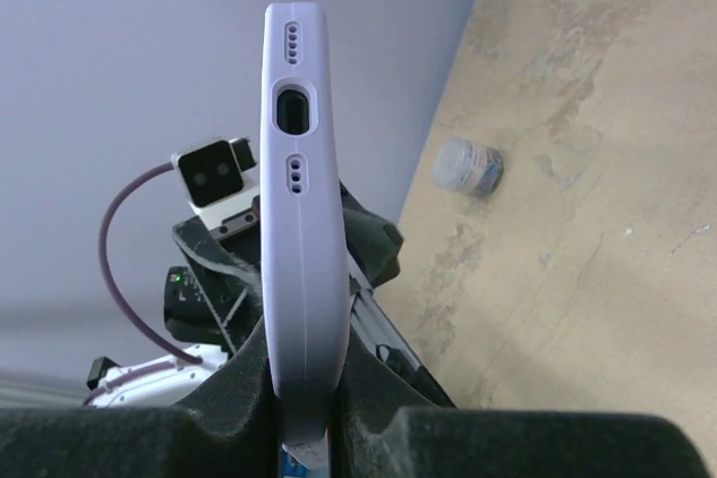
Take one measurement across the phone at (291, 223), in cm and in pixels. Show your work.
Actual size ≈ 1.3 cm
Edges: (261, 225), (342, 222)
Size in pixels = √((342 - 261)² + (225 - 222)²) = 81 px
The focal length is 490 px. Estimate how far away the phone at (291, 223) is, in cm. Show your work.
Depth = focal length × actual size / size in pixels = 490 × 1.3 / 81 = 7.9 cm
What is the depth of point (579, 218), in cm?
40.8
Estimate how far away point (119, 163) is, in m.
0.703
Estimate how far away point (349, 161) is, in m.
0.760
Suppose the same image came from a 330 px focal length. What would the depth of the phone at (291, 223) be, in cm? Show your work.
Depth = focal length × actual size / size in pixels = 330 × 1.3 / 81 = 5.3 cm
